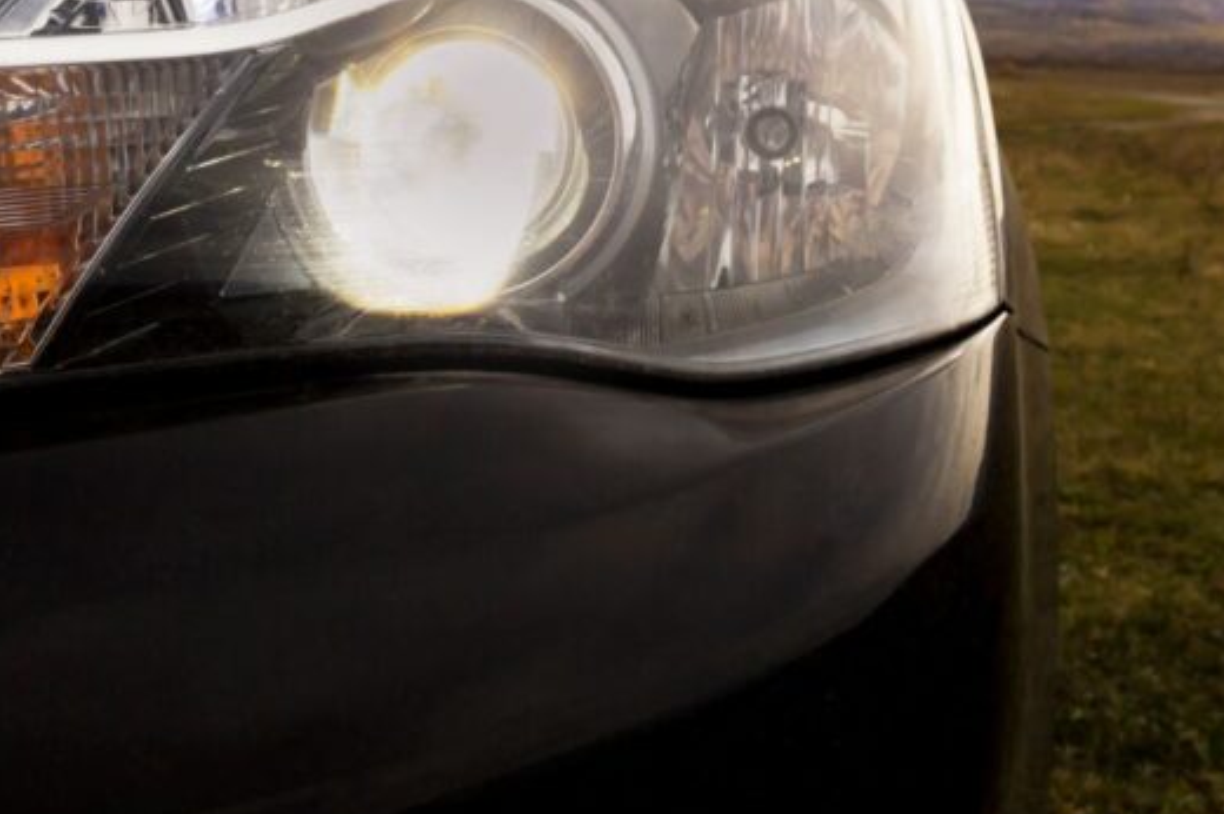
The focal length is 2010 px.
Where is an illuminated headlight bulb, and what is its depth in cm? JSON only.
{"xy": [438, 172], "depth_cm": 80.8}
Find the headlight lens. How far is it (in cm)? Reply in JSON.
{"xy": [387, 161], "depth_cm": 80.1}
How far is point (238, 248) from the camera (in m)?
0.774
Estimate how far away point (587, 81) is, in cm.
83.0
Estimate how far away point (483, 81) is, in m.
0.817
